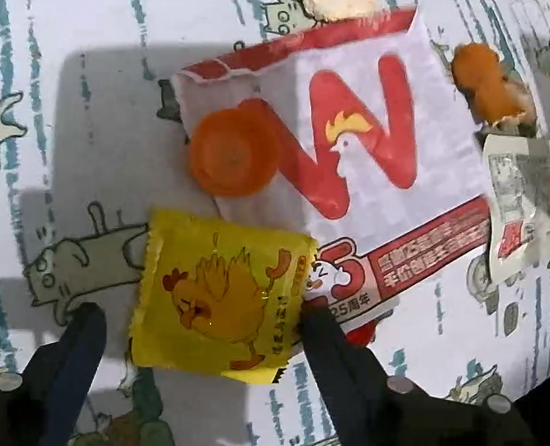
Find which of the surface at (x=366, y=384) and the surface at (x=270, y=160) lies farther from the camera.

The surface at (x=270, y=160)

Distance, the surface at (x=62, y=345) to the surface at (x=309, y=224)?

0.095 metres

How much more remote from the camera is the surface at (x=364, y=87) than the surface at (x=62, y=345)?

0.068 metres

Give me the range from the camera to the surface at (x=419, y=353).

0.151 metres

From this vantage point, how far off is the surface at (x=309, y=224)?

0.139 metres

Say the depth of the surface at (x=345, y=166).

0.144 metres

